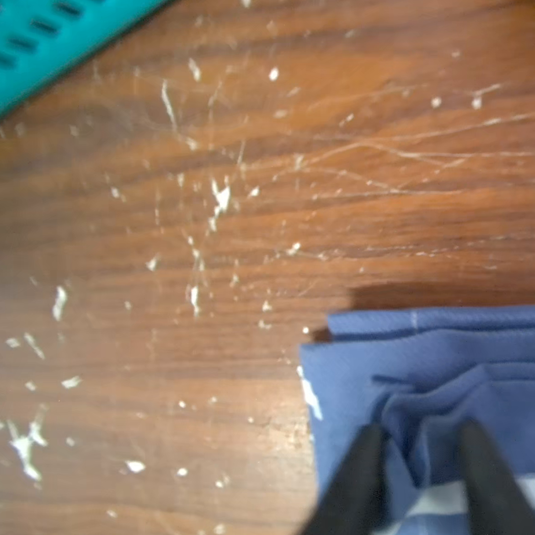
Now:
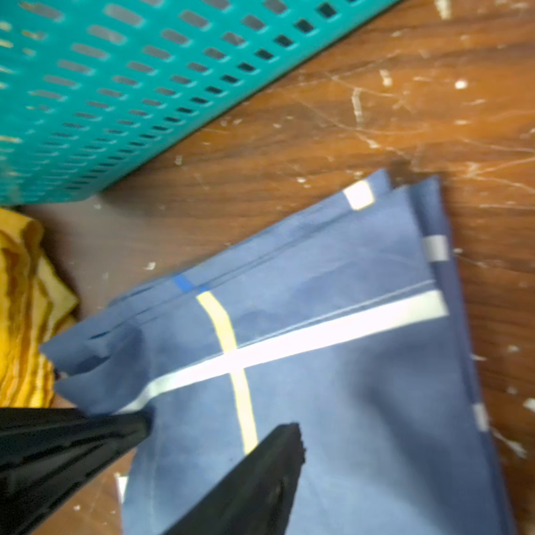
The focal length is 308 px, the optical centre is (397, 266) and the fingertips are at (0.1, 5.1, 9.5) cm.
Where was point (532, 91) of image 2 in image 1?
[341, 78]
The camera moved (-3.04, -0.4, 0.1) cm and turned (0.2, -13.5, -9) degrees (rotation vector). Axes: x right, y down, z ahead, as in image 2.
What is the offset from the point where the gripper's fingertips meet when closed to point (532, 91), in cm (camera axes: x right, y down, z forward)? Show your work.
Match in image 1: (341, 78)
Lens distortion: small
Without the rotation = (341, 78) rotated by (-0.2, 13.5, 9) degrees = (444, 79)
Parallax in x = 444 - 532 = -88 px
Pixels from centre = 444 - 397 = 47 px
Depth = (focal length * move right - pixels from centre * move ahead) / parallax = (308 * (-3.04) - 47 * 0.1) / (-88) = (-936.32 - 4.7) / (-88) = -941.02 / (-88) = 10.7 cm
Right of the camera: about 4.7 cm
Down from the camera: about -5.7 cm
From the fingertips = (right, down, depth) - fingertips = (4.7, -5.7, 10.7) - (0.1, 5.1, 9.5) = (4.6, -10.8, 1.2) cm
Would the fingertips close on that exact spot? no
